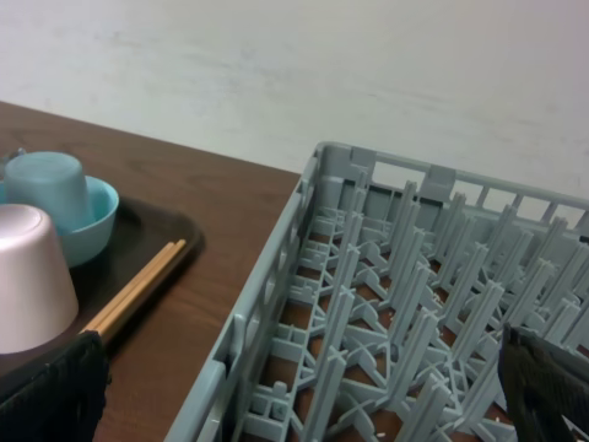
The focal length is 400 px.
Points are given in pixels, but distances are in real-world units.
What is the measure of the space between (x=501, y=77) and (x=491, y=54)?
0.106 feet

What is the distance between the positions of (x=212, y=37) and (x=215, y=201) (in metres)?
0.245

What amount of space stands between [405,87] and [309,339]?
0.379 metres

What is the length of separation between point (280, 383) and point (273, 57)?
450 mm

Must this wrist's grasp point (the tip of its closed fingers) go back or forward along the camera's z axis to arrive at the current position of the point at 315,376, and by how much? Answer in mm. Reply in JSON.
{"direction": "forward", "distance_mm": 185}

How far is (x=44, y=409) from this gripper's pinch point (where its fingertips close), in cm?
5.1

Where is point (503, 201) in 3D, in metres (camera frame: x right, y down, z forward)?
(0.256, -0.023, 0.484)

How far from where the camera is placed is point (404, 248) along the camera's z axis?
1.334ft

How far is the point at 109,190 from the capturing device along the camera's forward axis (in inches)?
15.13

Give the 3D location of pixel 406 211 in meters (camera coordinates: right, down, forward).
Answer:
(0.126, -0.010, 0.446)

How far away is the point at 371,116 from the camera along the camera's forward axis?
56.3 centimetres

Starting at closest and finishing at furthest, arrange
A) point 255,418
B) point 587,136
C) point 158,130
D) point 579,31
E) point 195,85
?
point 255,418
point 579,31
point 587,136
point 195,85
point 158,130

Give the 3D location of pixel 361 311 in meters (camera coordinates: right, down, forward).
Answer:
(0.058, 0.078, 0.345)

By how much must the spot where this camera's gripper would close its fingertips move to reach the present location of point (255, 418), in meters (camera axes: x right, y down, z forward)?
(-0.023, 0.086, 0.148)

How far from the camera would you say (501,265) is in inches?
16.46

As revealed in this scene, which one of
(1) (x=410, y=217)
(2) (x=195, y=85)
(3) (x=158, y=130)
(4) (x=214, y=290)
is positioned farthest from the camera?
(3) (x=158, y=130)

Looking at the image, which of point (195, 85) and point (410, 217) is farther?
point (195, 85)

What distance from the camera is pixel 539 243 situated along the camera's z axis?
442 mm

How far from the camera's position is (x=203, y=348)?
30.6cm

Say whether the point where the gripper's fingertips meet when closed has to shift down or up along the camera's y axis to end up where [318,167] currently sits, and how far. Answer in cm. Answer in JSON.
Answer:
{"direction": "up", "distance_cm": 9.3}

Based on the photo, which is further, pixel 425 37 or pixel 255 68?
pixel 255 68

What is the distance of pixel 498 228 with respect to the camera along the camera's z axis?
438mm

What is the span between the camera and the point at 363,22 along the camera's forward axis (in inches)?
20.23

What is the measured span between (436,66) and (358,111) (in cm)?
11.4

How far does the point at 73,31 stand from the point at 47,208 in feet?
1.419

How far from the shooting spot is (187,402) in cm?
16.0

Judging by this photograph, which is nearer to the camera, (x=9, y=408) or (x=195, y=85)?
(x=9, y=408)
